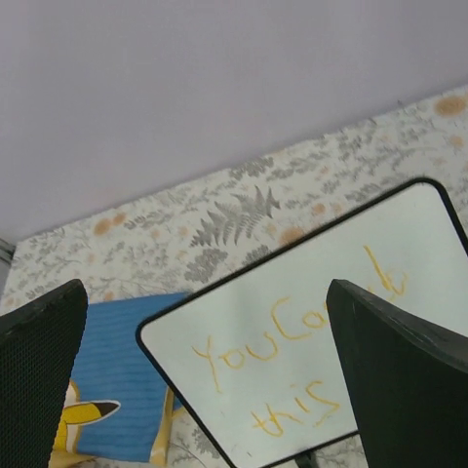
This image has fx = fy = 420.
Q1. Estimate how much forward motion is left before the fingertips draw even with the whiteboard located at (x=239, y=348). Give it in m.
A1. 0.091 meters.

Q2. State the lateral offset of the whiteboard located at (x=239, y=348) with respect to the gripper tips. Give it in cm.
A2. Right 2.7 centimeters.

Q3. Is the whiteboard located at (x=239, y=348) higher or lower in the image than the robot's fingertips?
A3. Lower.

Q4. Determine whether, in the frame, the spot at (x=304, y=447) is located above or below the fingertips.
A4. Below.

